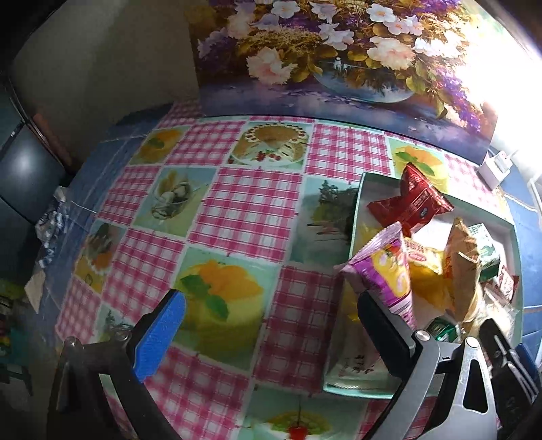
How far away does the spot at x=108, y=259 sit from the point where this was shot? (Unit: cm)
The spot at x=108, y=259 appears at a camera distance of 25.6 cm.
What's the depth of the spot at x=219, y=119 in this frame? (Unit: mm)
Looking through the camera, the spot at x=219, y=119 is about 364 mm away.
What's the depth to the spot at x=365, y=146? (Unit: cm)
The spot at x=365, y=146 lies at roughly 27.9 cm from the camera.
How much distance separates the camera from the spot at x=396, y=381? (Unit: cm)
Relative to the camera, the spot at x=396, y=381 sits at a depth of 13.4 cm.
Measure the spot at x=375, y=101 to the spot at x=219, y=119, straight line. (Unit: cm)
The real-world distance between the spot at x=375, y=101 and the spot at x=219, y=119 is approximately 29.5 cm.
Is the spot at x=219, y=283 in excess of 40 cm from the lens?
No
